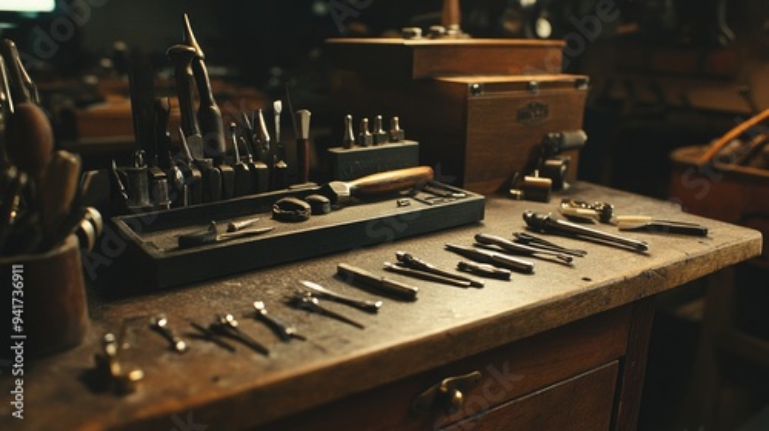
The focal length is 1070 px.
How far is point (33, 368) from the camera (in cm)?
89.7
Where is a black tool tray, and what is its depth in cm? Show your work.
Position in the image: (280, 242)
Edges: (117, 257), (483, 205)
Size in the image = sqrt((483 - 117)^2 + (257 - 205)^2) = 370 px
Real size: about 38.2 cm
Depth = focal length * real size / size in the image = 1070 * 38.2 / 370 = 110.5 cm
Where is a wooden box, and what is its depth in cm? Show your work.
Position in the image: (471, 119)
Edges: (336, 106), (579, 128)
Size in the image = sqrt((579 - 336)^2 + (128 - 106)^2) = 244 px
Real size: about 31.7 cm
Depth = focal length * real size / size in the image = 1070 * 31.7 / 244 = 139.0 cm
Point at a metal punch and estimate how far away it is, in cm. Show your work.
Position in the image: (579, 231)
Edges: (523, 217), (648, 248)
Size in the image = sqrt((648 - 523)^2 + (248 - 217)^2) = 129 px
Real size: about 14.7 cm
Depth = focal length * real size / size in the image = 1070 * 14.7 / 129 = 121.9 cm
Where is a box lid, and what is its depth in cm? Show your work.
Position in the image: (446, 57)
Edges: (329, 54), (560, 57)
Size in the image = sqrt((560 - 329)^2 + (57 - 54)^2) = 231 px
Real size: about 30.7 cm
Depth = focal length * real size / size in the image = 1070 * 30.7 / 231 = 142.2 cm
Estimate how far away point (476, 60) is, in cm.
142.2
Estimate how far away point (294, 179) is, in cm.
121.8
